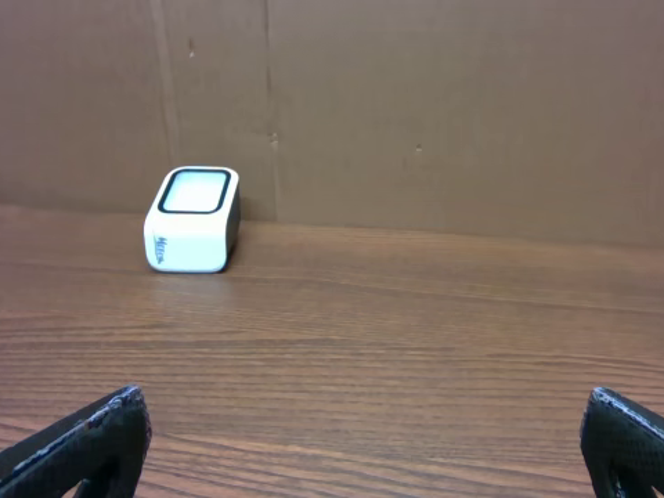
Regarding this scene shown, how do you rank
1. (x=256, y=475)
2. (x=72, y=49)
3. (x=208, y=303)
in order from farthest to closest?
(x=72, y=49)
(x=208, y=303)
(x=256, y=475)

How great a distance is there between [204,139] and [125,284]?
22.8cm

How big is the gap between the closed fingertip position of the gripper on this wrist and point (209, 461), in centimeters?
24.1

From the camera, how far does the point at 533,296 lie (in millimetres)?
472

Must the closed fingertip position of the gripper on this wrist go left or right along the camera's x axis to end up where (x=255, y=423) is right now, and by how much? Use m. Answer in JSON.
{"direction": "left", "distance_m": 0.060}

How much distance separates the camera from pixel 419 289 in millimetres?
484

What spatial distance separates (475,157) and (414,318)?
0.250m

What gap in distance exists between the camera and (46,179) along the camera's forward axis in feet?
2.255

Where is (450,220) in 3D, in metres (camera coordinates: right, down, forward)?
(0.163, -0.039, 0.608)

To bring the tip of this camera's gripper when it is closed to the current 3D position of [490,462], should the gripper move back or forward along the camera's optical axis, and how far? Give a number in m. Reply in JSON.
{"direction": "forward", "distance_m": 0.195}

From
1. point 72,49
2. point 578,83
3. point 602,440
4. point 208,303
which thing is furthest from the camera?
point 72,49

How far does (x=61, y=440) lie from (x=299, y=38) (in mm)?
550

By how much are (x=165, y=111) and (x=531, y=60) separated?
1.535 feet

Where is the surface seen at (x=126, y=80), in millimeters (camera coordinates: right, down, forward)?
(-267, -220, 602)

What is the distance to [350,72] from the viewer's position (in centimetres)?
55.0

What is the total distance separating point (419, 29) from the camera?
0.515 metres

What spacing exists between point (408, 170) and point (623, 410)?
530 millimetres

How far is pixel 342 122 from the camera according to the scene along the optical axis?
577 mm

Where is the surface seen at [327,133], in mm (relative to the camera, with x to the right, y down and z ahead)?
(-5, -151, 587)

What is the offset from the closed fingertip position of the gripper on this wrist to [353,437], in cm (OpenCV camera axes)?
(0.9, 9.6, 21.6)

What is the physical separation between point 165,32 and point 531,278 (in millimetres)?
536

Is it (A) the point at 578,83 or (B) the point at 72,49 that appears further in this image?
(B) the point at 72,49

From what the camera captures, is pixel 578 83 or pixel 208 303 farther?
pixel 578 83

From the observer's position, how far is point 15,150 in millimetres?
674

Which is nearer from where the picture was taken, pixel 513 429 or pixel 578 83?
pixel 513 429

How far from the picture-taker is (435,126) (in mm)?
558

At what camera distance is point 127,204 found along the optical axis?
681 millimetres
